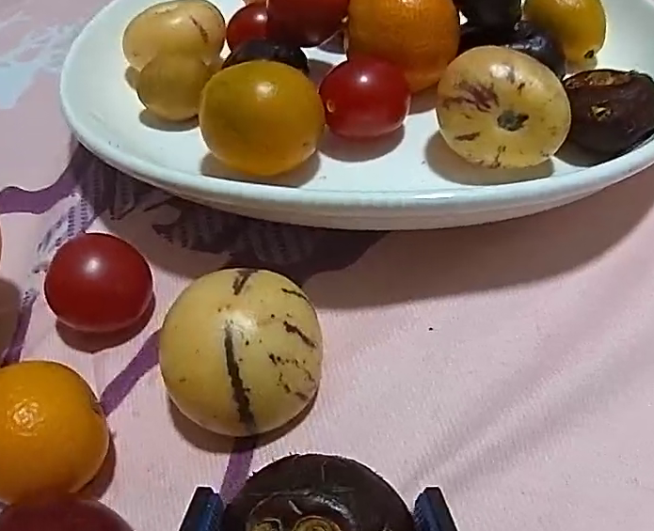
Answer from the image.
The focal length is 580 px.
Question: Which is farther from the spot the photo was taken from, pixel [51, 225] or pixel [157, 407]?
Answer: pixel [51, 225]

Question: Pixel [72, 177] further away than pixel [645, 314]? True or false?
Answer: true

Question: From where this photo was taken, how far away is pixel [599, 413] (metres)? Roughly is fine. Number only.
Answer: 0.13

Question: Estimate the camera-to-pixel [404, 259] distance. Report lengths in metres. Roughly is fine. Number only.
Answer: 0.17

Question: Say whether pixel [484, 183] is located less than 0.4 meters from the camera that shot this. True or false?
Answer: true

